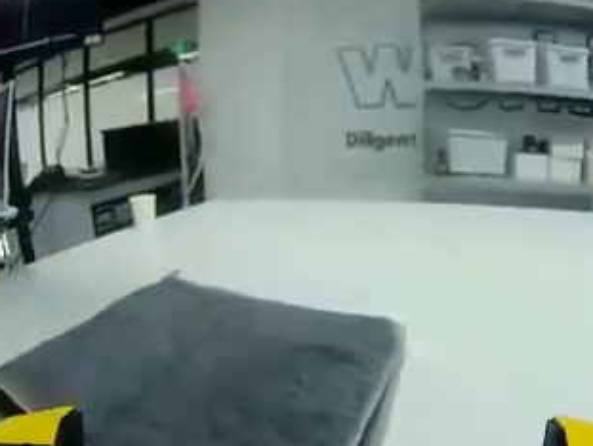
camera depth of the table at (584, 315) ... 41 centimetres.
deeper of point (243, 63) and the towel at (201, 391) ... Point (243, 63).
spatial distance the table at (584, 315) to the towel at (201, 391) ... 46 centimetres.
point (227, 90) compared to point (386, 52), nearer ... Point (386, 52).
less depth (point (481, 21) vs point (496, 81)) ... Point (496, 81).
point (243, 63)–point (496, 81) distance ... 202 centimetres.
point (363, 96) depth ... 289 centimetres.
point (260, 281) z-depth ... 62 centimetres.
